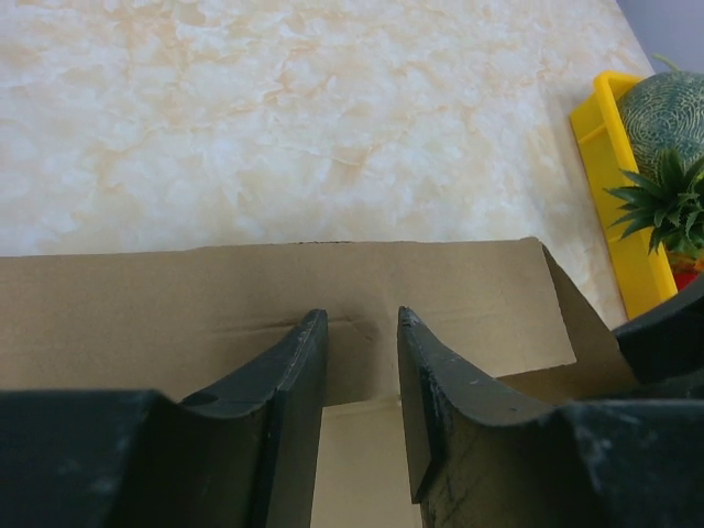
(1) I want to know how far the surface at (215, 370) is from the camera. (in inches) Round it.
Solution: The depth is 6 inches.
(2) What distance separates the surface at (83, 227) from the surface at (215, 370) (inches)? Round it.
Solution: Looks like 9 inches.
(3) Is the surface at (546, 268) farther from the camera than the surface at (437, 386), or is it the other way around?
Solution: My answer is the surface at (546, 268).
